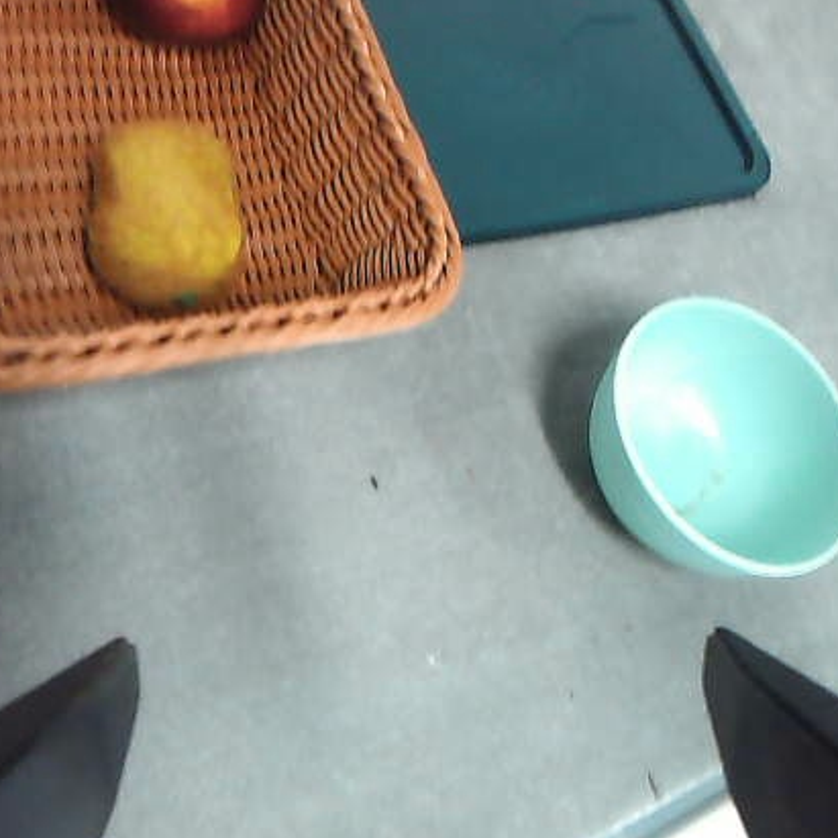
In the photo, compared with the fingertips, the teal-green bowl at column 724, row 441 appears higher.
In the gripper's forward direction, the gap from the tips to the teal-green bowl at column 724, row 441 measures 0.31 meters.
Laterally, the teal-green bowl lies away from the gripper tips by 0.14 meters right.
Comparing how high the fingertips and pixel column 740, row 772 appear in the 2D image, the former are higher.
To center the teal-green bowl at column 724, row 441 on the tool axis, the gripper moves 0.14 meters right and 0.09 meters down.
